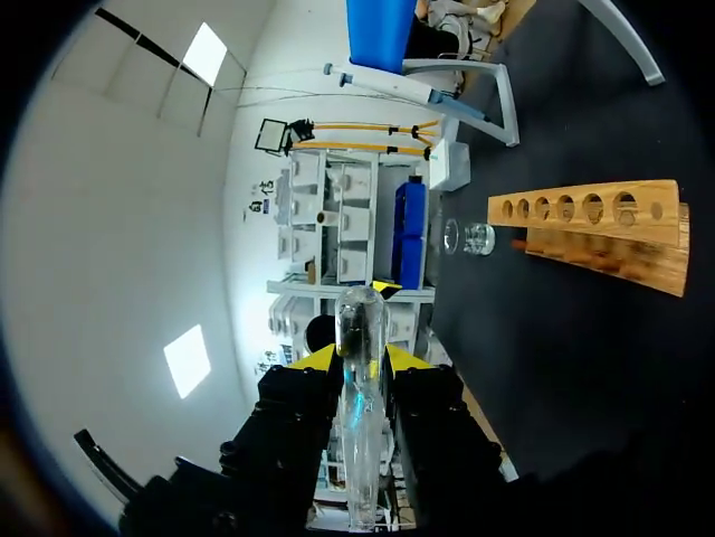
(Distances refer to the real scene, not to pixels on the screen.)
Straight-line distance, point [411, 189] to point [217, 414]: 10.8 feet.
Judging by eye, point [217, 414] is 6.7 feet from the camera.
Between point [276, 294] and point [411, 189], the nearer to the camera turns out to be point [411, 189].
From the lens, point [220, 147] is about 6.8 feet away.
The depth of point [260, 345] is 8.6 feet.
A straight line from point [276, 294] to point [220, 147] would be 6.0 feet long.
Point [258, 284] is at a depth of 8.2 feet.
